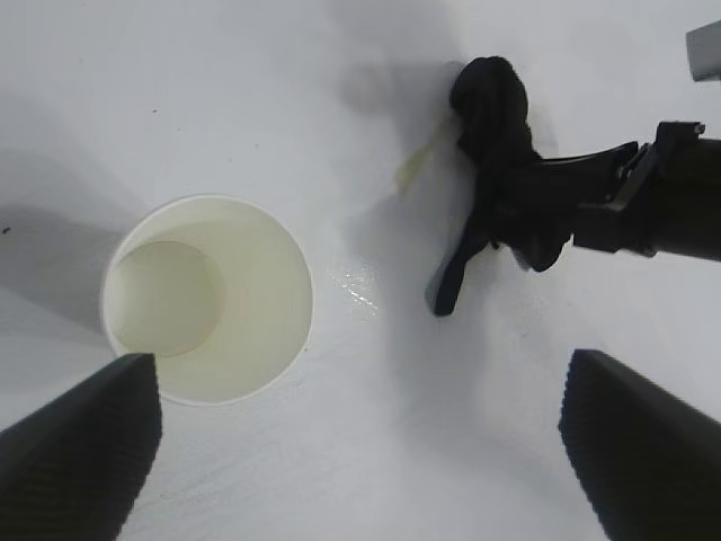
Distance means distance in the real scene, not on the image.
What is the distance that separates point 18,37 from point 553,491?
0.388 m

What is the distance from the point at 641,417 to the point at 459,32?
0.321m

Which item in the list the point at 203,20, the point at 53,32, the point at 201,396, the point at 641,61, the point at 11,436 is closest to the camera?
the point at 11,436

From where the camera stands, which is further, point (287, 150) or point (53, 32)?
point (287, 150)

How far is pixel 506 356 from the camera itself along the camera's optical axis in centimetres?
37.1

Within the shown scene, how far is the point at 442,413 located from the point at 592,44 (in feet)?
0.945

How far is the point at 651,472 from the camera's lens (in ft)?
0.304

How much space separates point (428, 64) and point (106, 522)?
0.312m

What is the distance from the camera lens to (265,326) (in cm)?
23.9

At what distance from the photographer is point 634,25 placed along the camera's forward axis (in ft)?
1.496

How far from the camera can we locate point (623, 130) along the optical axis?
44.1 centimetres

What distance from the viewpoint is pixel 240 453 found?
0.276 meters

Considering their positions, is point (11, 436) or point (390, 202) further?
point (390, 202)

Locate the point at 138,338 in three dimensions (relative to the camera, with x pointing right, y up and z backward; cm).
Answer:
(-10.0, -3.7, -25.6)

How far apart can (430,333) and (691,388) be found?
0.261 meters

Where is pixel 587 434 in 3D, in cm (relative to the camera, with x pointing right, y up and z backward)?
(4.3, -3.5, -11.3)

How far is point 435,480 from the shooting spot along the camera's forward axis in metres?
0.336

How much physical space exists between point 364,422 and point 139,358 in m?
0.216

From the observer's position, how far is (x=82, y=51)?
253mm

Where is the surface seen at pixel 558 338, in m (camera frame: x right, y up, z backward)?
(0.129, -0.057, -0.396)

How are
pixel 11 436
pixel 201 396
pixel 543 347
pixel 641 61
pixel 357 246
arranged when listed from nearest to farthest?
pixel 11 436
pixel 201 396
pixel 357 246
pixel 543 347
pixel 641 61

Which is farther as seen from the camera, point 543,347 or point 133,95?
point 543,347

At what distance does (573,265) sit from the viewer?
16.05 inches
